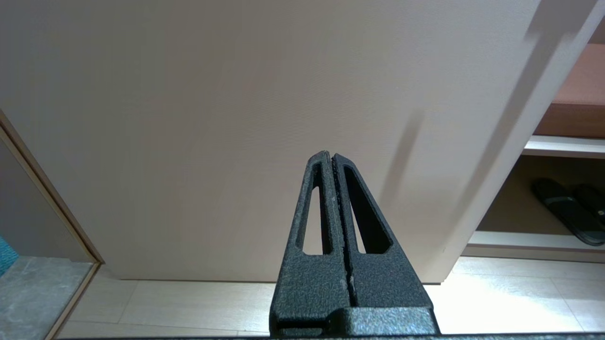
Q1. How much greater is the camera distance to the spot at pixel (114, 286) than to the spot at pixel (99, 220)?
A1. 154 mm

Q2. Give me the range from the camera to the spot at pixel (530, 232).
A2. 954 mm

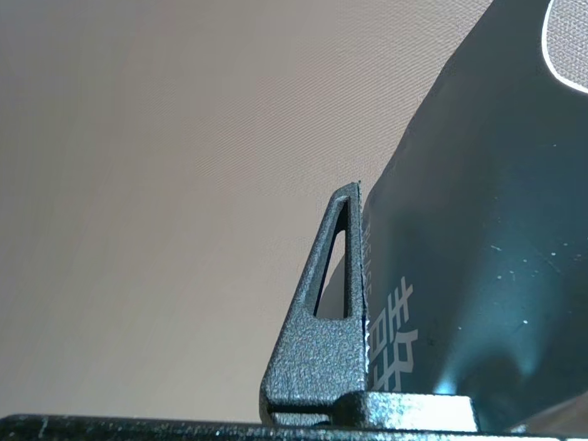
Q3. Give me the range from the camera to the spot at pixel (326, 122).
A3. 205 mm

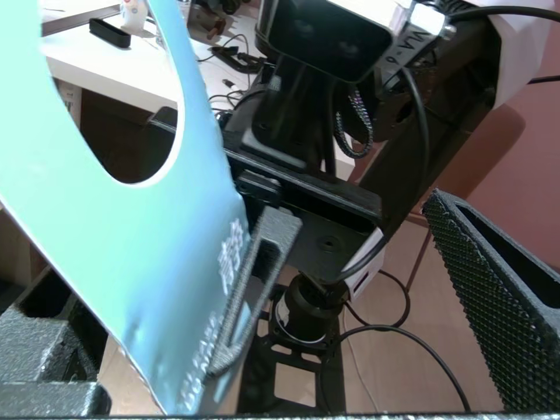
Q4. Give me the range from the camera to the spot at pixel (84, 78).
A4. 602 mm

